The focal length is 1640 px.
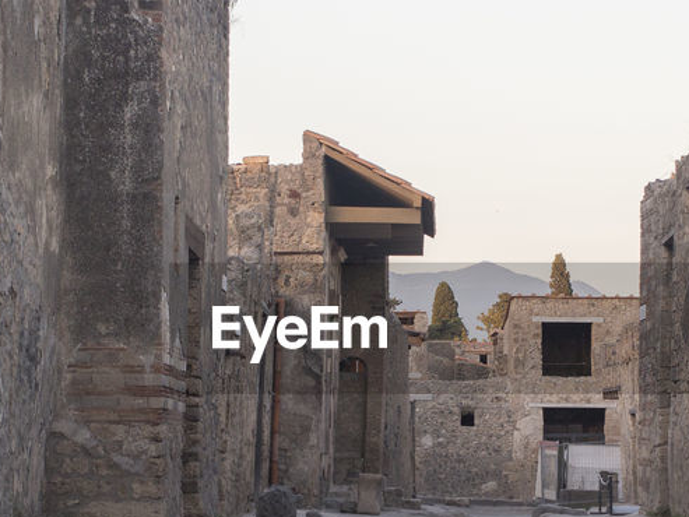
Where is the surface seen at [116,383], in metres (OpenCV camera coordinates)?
(-1.37, 0.76, 9.98)

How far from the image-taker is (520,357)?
37985 mm

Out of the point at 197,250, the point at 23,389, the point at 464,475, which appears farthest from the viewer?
the point at 464,475

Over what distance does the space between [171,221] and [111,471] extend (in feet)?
5.63

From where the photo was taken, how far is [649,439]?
15.8 meters

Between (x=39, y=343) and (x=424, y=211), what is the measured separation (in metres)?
12.8

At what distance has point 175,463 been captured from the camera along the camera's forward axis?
10.4 meters

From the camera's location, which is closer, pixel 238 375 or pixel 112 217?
pixel 112 217

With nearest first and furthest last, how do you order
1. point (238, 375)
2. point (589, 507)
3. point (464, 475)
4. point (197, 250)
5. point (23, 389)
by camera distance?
1. point (23, 389)
2. point (197, 250)
3. point (238, 375)
4. point (589, 507)
5. point (464, 475)

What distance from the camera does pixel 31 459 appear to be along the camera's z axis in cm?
947

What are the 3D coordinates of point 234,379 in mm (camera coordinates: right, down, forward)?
(-925, 1019, 13857)

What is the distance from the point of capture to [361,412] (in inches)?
960

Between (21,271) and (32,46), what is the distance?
133 centimetres

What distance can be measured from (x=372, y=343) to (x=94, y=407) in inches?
555

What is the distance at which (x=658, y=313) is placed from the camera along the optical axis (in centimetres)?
1549

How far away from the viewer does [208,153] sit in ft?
40.9

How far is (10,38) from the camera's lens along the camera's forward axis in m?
9.09

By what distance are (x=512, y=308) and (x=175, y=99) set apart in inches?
1123

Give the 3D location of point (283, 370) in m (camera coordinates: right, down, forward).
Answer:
(-0.72, 1.32, 19.24)

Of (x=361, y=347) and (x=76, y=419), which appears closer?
(x=76, y=419)

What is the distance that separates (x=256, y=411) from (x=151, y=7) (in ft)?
20.6

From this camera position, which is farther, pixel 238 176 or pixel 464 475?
pixel 464 475

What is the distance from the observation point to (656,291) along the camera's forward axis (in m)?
15.9
